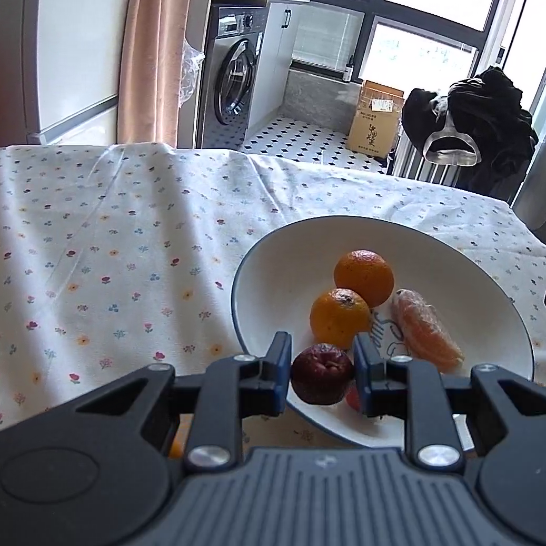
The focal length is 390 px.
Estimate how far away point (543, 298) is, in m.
0.358
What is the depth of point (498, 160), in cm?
108.9
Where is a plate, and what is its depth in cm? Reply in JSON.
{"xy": [289, 269], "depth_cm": 27.8}
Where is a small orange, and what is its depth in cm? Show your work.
Position in the image: (361, 271)
Opposite edges: (340, 259), (392, 292)
Size in pixels = sqrt((392 - 340)**2 + (292 - 259)**2) = 62 px
Physical size ~ 4.4 cm
Depth = focal length * physical size / size in pixels = 390 * 4.4 / 62 = 27.7 cm
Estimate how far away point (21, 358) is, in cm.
17.7
